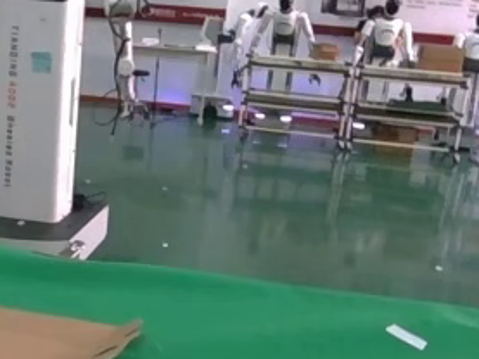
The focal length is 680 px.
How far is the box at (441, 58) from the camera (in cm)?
550.3
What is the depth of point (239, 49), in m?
6.069
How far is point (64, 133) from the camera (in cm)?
257.2
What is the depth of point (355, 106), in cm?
582.0
